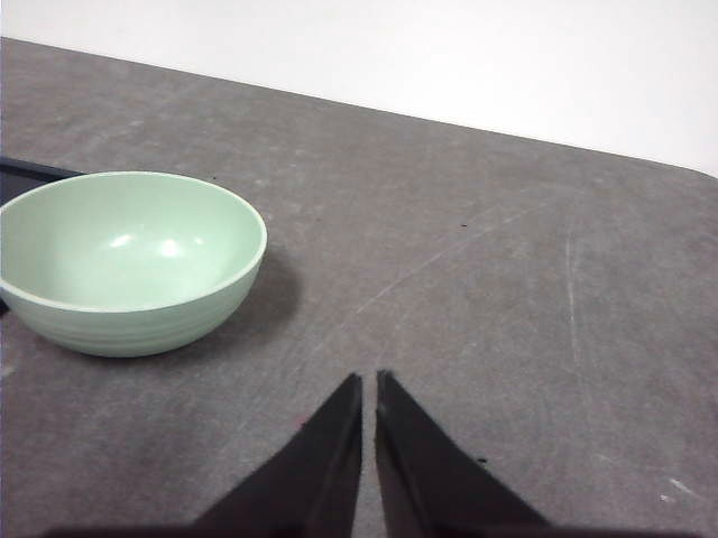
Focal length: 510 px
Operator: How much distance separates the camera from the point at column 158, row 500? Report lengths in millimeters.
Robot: 209 mm.
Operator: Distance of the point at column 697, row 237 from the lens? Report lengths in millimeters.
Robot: 520 mm.
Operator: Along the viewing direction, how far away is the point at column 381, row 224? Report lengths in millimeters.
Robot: 432 mm.
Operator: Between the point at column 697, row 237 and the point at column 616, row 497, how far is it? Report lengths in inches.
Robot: 15 in.
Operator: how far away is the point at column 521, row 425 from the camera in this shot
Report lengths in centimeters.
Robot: 27 cm.
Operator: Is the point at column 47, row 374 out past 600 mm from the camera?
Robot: No.
